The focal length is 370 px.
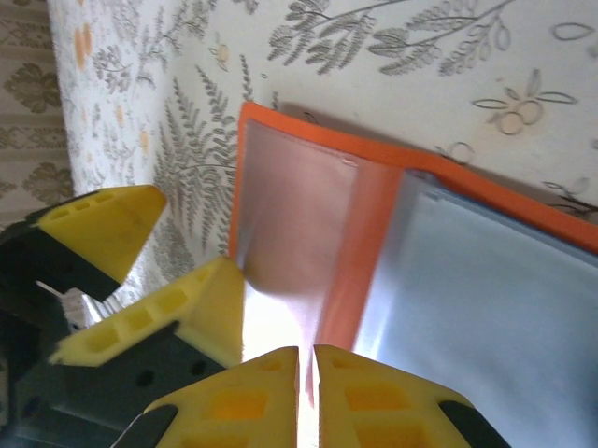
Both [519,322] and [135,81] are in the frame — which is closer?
[519,322]

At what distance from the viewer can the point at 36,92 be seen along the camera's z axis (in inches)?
20.86

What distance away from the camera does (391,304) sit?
10.7 cm

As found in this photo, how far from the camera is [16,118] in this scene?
521 mm

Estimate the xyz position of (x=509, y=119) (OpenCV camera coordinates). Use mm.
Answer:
(46, -23, 79)

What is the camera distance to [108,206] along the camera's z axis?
0.202 m

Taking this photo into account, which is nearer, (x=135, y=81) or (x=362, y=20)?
(x=362, y=20)

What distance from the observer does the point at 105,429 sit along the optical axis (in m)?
0.111

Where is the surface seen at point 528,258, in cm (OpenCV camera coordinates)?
(4.8, 0.7, 7.7)

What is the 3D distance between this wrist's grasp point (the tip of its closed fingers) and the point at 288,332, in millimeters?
60

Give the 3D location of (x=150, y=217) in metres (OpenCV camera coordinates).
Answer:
(-0.091, -0.003, 0.219)

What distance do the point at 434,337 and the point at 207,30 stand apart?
16.2 cm

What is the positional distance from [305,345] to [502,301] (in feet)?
0.266

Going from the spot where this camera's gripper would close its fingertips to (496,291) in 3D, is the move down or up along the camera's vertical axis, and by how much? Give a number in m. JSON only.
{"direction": "up", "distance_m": 0.020}

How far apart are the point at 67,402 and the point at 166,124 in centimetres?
17.0

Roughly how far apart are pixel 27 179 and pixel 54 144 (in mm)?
67

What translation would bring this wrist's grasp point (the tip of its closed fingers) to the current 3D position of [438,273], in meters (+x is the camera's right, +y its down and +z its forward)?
(0.034, -0.023, 0.001)

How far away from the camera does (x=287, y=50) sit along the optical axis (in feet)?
0.428

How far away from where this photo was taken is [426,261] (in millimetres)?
96

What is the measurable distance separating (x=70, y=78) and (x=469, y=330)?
496 mm

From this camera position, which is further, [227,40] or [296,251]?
[227,40]

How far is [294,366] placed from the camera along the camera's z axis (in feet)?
0.255

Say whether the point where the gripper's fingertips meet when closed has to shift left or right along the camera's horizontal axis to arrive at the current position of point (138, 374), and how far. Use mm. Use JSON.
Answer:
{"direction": "left", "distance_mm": 50}

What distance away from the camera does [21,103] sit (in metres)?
0.522

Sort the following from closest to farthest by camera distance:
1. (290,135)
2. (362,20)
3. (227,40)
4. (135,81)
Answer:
(362,20)
(290,135)
(227,40)
(135,81)

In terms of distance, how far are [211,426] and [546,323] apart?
0.228 ft

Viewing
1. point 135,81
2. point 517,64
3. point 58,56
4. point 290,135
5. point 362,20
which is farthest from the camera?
point 58,56
